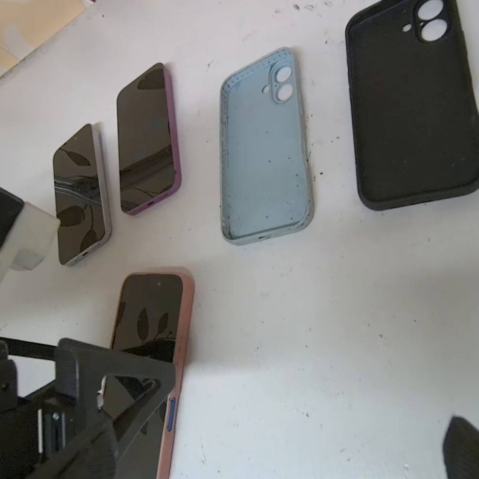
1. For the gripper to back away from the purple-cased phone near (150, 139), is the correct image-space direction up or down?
down
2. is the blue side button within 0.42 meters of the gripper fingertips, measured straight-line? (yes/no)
yes
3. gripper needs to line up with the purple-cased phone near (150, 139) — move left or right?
left
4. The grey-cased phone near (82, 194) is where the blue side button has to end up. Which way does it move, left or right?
left
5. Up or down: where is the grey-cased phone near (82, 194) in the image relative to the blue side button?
up
